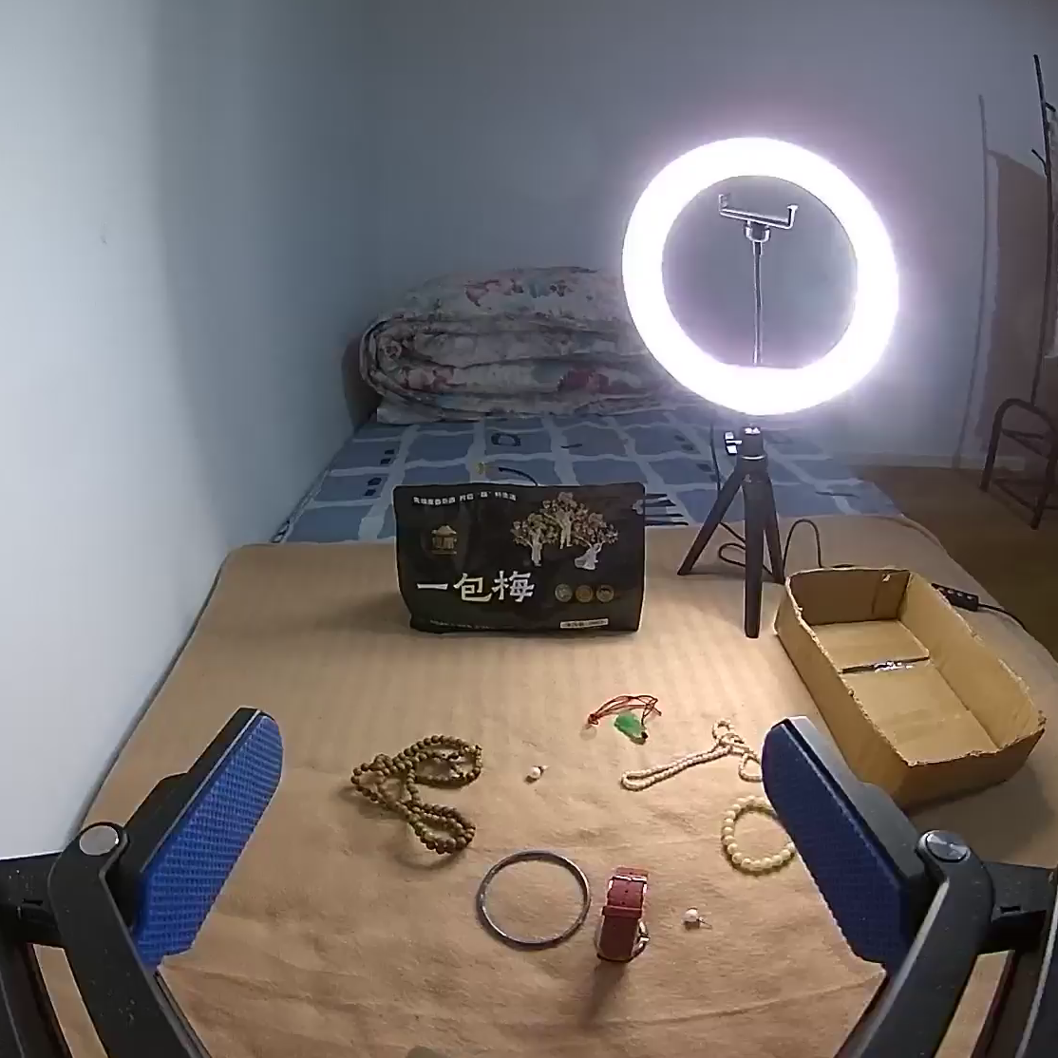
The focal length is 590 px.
### Looking at this photo, what's the depth of the red-strapped watch (centimeters)? Format: JSON
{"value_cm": 25.8}

### Tell me how wide the black pouch is. I need it in centimeters. Format: JSON
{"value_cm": 14.1}

### How long is the black pouch at its longest point (centimeters)? Format: JSON
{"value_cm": 23.3}

### distance from camera to the tan blanket at x=342, y=949 (centimeters)? Format: JSON
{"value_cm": 28.4}

### Say the depth of the black pouch. I need it in centimeters. Format: JSON
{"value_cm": 55.0}

